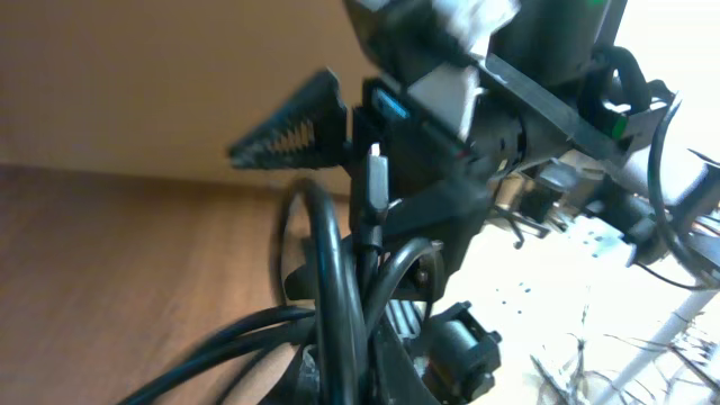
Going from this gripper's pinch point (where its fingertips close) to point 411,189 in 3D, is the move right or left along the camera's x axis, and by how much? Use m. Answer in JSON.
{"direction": "right", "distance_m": 0.027}

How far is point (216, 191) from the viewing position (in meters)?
0.823

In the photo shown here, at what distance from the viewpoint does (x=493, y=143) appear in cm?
20.6

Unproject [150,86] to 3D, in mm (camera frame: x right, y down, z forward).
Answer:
(-423, -236, 729)

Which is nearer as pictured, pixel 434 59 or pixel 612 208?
pixel 434 59

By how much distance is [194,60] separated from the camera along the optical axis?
717 millimetres

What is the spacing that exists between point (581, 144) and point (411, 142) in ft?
0.411

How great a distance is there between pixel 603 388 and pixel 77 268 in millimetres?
1691

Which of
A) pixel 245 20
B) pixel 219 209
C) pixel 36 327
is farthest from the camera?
pixel 219 209

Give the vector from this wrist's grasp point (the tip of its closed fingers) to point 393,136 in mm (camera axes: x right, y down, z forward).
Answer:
(18, -68, 95)

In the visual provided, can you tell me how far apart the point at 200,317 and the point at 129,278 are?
140 mm

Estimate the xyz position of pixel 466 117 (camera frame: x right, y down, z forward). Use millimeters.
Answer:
(52, -42, 179)

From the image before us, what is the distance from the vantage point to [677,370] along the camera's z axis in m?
1.225

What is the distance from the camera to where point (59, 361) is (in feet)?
1.445

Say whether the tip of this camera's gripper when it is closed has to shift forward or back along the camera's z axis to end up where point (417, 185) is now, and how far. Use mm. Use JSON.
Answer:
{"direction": "forward", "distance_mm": 86}

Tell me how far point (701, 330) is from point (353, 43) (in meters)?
1.406

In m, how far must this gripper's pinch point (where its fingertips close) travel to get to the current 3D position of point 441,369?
0.344

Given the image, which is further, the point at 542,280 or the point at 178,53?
the point at 178,53

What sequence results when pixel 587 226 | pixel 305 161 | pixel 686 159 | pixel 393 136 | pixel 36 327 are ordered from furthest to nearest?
pixel 36 327, pixel 587 226, pixel 686 159, pixel 305 161, pixel 393 136

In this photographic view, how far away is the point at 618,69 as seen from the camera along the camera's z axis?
0.738ft

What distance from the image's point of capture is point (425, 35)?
0.150m

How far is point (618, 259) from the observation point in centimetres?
40.3

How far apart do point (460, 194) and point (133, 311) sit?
0.545 meters

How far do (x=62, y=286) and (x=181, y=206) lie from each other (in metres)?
0.259

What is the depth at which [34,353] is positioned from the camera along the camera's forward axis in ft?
1.450

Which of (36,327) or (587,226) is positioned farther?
(36,327)

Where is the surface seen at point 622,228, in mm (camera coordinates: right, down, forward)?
(299, 29, 413)
